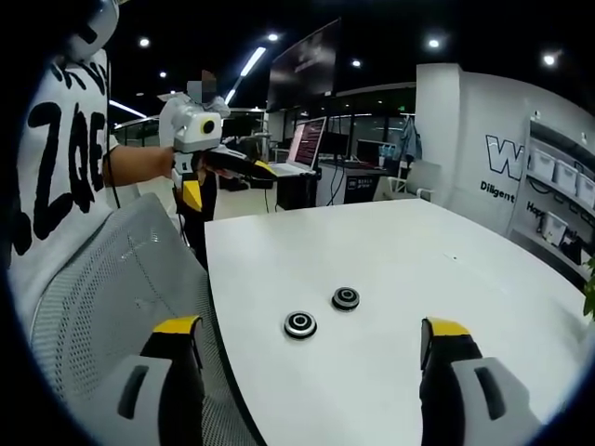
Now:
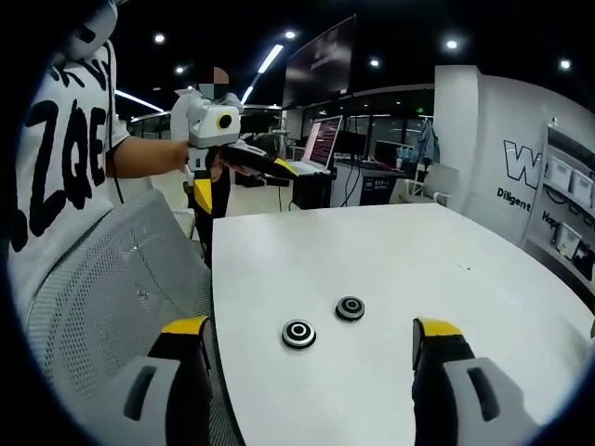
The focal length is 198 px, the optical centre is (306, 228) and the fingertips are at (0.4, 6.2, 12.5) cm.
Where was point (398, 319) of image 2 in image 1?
[394, 307]
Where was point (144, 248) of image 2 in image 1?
[139, 252]
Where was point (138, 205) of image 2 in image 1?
[136, 209]
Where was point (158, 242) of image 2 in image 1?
[154, 246]
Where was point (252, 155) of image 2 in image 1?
[233, 159]
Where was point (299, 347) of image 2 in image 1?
[301, 337]
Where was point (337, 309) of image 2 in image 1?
[334, 299]
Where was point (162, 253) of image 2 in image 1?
[158, 255]
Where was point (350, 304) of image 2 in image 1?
[346, 294]
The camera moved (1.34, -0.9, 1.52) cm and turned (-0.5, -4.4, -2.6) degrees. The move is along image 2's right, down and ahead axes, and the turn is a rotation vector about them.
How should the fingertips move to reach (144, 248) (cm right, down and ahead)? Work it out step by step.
In image 1: (139, 252)
Lens distortion: too large to triangulate
Depth ≈ 18.4 cm
Right of the camera ≈ -20.2 cm
Down from the camera ≈ 2.4 cm
Offset = (right, down, depth) − fingertips = (-20.2, 2.4, 18.4) − (0.4, 6.2, 12.5) = (-20.6, -3.8, 5.9) cm
Is that point where the fingertips would close? no
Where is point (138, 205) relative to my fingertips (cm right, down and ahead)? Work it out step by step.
In image 1: (136, 209)
Lens distortion: noticeable, but triangulation still works here
With the camera's turn undone = (136, 209) rotated by (0.5, 4.4, 2.6) degrees = (162, 202)
Shift in x = 162 − 138 = 24 px
Pixels from centre = 162 − 306 = -144 px
Depth = (focal length × move right − pixels from centre × move ahead) / shift = (198 × 1.34 − (-144) × 1.52) / 24 = (265.32 − (-218.88)) / 24 = 484.2 / 24 = 20.2 cm
Right of the camera ≈ -23.5 cm
Down from the camera ≈ -3.3 cm
Offset = (right, down, depth) − fingertips = (-23.5, -3.3, 20.2) − (0.4, 6.2, 12.5) = (-23.9, -9.5, 7.7) cm
Is that point where the fingertips would close? no
